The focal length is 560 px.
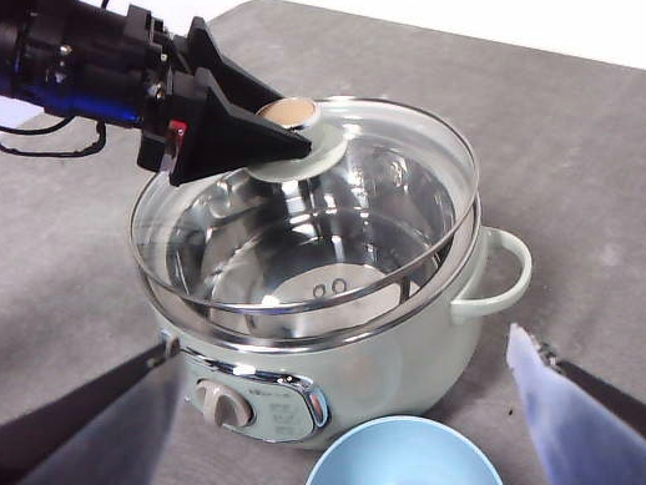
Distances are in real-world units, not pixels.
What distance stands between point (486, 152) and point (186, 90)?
0.412 meters

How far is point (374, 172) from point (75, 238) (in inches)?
14.42

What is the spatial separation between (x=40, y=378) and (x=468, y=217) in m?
0.391

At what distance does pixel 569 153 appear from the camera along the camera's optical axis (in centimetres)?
60.3

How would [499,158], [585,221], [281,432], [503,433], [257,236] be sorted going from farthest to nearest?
[499,158]
[585,221]
[257,236]
[503,433]
[281,432]

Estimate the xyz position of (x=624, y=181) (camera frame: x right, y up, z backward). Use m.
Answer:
(0.306, 0.062, -0.559)

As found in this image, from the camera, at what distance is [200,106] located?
30.8cm

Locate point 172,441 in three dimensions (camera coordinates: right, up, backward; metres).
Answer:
(-0.115, -0.153, -0.439)

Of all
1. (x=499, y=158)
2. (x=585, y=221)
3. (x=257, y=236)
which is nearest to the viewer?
(x=257, y=236)

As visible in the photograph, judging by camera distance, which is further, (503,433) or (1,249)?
(1,249)

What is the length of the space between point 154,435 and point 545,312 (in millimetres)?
415

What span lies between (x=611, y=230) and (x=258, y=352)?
374mm

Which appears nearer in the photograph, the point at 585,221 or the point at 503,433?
the point at 503,433

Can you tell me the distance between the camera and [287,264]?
0.489m

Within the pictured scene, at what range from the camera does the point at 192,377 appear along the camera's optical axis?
1.156ft

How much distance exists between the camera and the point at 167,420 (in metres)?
0.121

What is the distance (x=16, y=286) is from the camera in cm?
59.4

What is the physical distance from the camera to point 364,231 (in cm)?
48.2

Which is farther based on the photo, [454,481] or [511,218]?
[511,218]

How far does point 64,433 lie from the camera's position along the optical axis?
3.41 inches

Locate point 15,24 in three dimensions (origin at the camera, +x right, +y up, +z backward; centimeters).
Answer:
(-15.0, 10.7, -28.4)

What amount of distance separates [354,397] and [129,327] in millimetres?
272

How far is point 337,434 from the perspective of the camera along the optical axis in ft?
1.196
